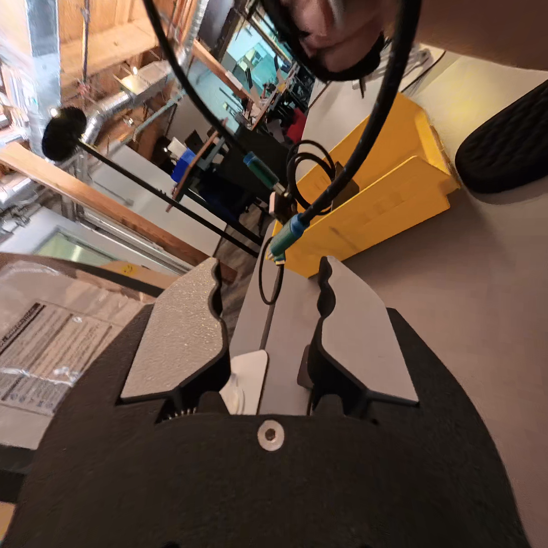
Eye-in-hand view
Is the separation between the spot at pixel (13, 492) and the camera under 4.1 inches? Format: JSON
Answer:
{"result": false}
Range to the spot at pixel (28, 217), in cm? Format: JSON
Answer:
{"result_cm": 316.0}
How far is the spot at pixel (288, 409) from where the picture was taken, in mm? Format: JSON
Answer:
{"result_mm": 341}
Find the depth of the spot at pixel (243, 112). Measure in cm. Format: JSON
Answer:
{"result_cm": 454.5}
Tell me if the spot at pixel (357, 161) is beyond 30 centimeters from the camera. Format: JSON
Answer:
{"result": false}
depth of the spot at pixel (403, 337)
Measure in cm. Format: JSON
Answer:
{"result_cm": 7.8}
